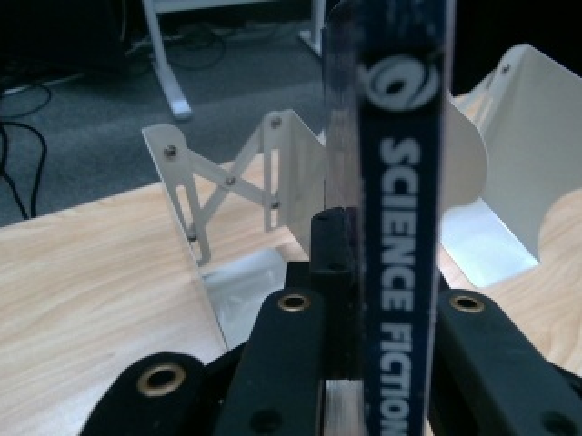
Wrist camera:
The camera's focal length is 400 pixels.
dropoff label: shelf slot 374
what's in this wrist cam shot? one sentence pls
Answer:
A black gripper holds a dark blue item with white lettering on its edge above a light wood table, with white metal folding stands behind it.
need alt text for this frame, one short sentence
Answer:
Robot gripper grasping a dark spine-like object over a wooden tabletop with white metal holders.
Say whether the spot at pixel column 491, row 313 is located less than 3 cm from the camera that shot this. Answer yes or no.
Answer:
No.
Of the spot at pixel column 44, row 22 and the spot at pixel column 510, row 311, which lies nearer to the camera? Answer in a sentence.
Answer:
Between the spot at pixel column 44, row 22 and the spot at pixel column 510, row 311, the one closer to the camera is the spot at pixel column 510, row 311.
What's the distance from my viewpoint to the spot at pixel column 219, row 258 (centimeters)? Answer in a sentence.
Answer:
The z-distance from the camera to the spot at pixel column 219, row 258 is 39.0 cm.
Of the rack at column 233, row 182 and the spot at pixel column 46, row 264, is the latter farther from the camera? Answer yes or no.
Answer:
Yes.
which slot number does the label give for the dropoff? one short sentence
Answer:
The label gives slot 374.
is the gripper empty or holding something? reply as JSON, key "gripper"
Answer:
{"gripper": "holding something"}
